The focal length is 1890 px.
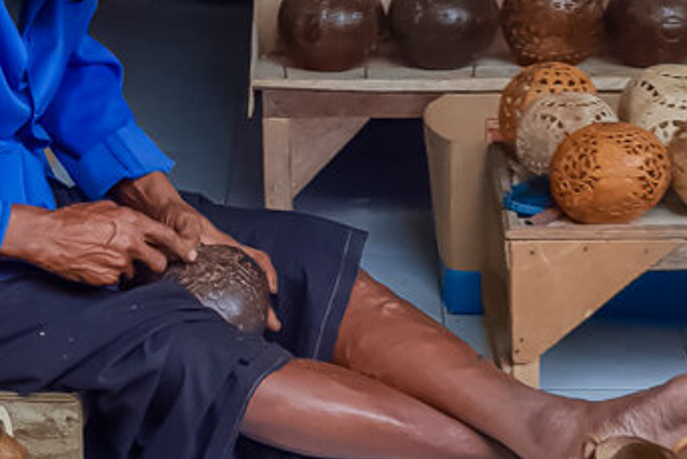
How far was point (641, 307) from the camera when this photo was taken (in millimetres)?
4264

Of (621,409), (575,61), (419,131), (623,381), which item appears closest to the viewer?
(621,409)

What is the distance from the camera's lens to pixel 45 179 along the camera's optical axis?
3583 mm

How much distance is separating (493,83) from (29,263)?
63.3 inches

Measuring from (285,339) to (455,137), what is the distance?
0.77 metres

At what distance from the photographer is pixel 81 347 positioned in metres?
3.31

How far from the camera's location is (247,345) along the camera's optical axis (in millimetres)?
3391

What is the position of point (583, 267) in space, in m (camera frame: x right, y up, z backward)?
(0.47, -0.07, -3.73)

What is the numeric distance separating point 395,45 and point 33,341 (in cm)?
177

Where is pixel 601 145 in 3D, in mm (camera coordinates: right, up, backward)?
(502, 164, -3672)

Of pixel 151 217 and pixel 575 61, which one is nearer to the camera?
pixel 151 217

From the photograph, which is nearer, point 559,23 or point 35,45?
point 35,45

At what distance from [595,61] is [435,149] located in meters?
0.61

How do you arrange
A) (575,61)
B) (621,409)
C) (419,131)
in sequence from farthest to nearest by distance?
(419,131)
(575,61)
(621,409)

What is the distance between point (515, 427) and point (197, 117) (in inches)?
101

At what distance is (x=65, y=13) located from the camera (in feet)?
11.9

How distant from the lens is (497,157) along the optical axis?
4.13m

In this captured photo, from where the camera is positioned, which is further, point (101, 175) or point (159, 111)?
point (159, 111)

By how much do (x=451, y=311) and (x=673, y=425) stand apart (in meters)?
1.06

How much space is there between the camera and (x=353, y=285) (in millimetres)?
3732

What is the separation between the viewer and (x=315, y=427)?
3377mm

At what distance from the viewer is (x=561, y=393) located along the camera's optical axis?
153 inches

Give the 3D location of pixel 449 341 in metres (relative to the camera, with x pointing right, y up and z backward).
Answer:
(0.20, -0.21, -3.63)
